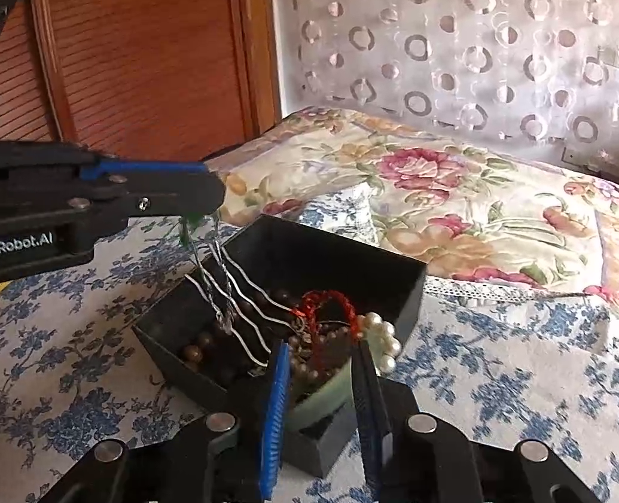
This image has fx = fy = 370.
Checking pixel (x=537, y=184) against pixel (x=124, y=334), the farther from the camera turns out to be pixel (x=537, y=184).
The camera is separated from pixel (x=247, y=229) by 25.7 centimetres.
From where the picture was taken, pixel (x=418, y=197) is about 93.1 centimetres away.
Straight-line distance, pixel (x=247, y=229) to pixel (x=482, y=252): 62.4 centimetres.
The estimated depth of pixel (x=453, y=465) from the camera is 6.1 centimetres.
